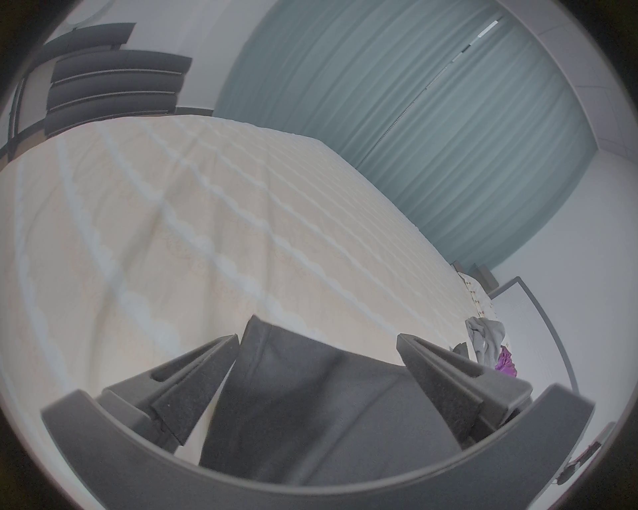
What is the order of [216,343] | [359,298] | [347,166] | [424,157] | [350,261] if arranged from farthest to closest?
[424,157], [347,166], [350,261], [359,298], [216,343]

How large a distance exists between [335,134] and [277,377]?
5.318 ft

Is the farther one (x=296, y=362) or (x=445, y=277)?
(x=445, y=277)

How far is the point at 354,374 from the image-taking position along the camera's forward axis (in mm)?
145

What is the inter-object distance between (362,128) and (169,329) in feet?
5.265

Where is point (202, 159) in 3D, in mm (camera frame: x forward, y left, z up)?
(217, 182, 150)

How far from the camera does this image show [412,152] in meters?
1.143

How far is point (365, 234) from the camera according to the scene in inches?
15.54

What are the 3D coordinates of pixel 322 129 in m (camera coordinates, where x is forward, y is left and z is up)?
(1.286, -0.035, 1.088)

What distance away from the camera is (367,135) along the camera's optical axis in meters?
1.198

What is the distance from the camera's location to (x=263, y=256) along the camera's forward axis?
0.591 feet

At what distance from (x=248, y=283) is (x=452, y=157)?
5.443 ft

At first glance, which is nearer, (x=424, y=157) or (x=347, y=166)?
(x=347, y=166)

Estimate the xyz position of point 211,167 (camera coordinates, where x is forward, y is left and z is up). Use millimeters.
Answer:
(220, 164, 134)

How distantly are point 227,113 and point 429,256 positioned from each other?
7.937 feet

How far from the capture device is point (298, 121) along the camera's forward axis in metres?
1.313

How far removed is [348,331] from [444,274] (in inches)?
32.94

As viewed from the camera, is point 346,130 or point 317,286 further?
point 346,130

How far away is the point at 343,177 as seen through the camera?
67.6 centimetres

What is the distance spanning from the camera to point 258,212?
0.720 ft

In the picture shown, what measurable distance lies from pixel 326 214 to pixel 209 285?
26.0 centimetres

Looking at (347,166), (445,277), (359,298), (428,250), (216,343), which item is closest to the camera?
(216,343)

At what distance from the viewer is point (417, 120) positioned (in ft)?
3.302
